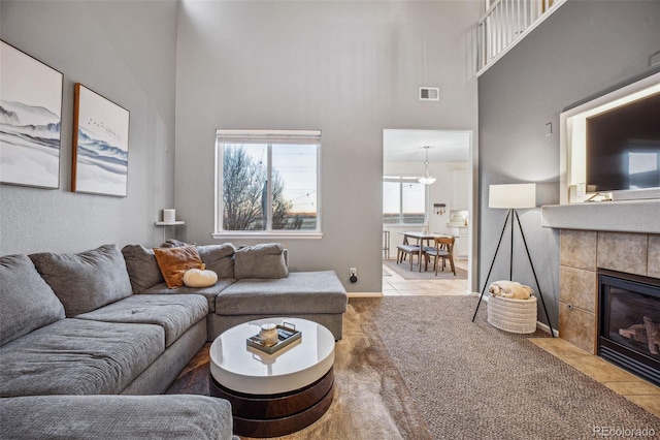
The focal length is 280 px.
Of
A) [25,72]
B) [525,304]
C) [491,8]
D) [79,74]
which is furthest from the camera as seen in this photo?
[491,8]

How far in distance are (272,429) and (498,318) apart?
238cm

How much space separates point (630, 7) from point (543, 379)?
2728mm

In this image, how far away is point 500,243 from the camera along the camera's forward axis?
11.2ft

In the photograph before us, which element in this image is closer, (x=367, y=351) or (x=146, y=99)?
(x=367, y=351)

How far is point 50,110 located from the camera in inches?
78.2

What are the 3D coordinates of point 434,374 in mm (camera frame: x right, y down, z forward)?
(740, 1090, 1981)

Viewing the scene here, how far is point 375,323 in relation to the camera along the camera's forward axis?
114 inches

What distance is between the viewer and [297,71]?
3766mm

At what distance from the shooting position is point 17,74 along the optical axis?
175 cm

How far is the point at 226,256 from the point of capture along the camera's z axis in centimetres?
307

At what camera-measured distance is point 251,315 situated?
246 cm

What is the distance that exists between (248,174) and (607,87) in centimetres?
377

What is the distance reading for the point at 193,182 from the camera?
3740mm

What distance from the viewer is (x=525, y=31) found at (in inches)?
118

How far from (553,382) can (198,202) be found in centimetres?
398

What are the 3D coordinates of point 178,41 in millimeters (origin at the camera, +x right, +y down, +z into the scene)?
(-1996, -2350, 3703)

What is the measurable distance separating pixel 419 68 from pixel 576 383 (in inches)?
147

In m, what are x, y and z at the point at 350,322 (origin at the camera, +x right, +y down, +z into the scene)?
(0.21, 1.07, 2.93)

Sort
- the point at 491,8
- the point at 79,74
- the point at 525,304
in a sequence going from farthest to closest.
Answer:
the point at 491,8, the point at 525,304, the point at 79,74

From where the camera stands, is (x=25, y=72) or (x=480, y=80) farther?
(x=480, y=80)

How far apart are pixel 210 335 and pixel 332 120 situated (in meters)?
2.91

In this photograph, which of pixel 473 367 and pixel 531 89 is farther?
pixel 531 89
